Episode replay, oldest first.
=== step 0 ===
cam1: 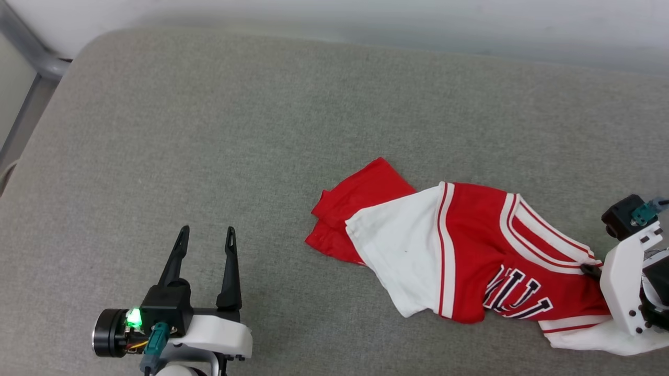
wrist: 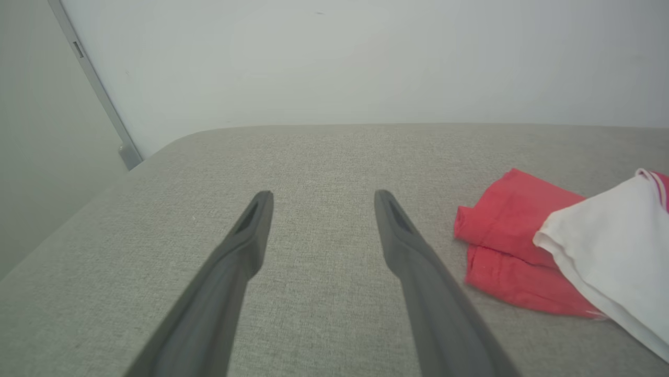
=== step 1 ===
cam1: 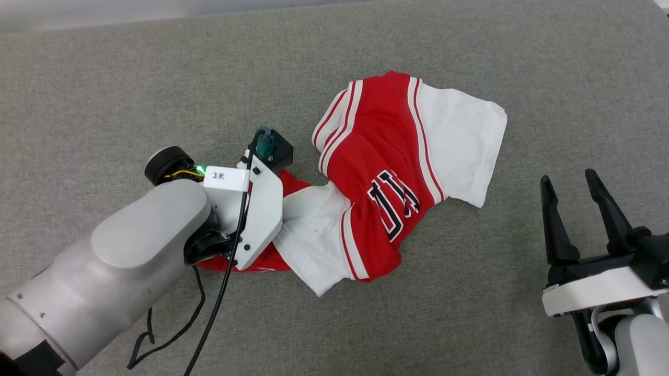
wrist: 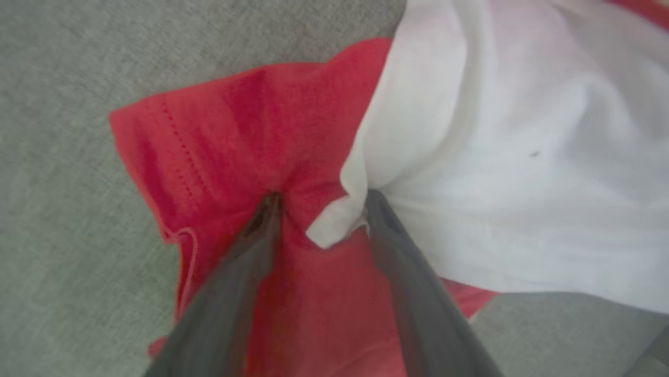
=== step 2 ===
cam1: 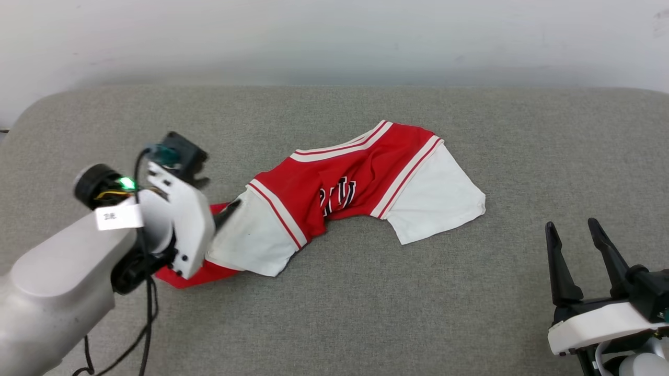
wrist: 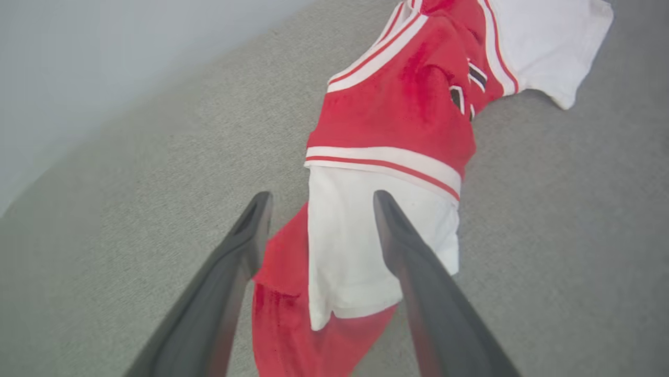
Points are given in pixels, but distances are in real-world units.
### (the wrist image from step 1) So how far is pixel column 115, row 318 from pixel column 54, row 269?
2.6 cm.

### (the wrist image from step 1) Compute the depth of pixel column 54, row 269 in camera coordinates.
7.8 cm.

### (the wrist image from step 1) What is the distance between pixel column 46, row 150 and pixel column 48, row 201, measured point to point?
1.6 cm.

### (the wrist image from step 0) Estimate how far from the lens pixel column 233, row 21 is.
54.3 cm.

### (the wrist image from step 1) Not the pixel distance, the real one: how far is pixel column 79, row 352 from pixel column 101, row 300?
2.1 cm.

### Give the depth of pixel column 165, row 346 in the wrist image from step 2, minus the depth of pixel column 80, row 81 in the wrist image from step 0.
-55.8 cm.

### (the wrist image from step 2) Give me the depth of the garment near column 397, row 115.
18.1 cm.

